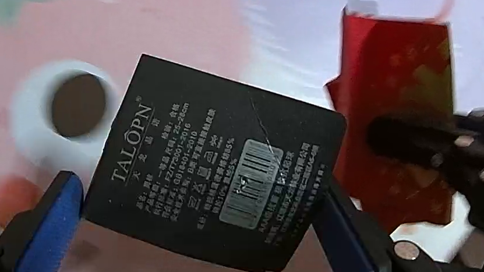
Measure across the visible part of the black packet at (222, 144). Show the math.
Physical size ~ 5.6 cm
Endpoints: (187, 257), (241, 83)
Apparent size = sqrt((241 - 187)**2 + (257 - 83)**2) = 182 px
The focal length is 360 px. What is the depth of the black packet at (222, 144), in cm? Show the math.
Depth = focal length * physical size / apparent size = 360 * 5.6 / 182 = 11.1 cm
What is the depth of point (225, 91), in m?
0.11
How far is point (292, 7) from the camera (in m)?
0.24
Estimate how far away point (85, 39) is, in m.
0.21
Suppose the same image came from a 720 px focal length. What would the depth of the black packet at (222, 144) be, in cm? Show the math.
Depth = focal length * physical size / apparent size = 720 * 5.6 / 182 = 22.2 cm
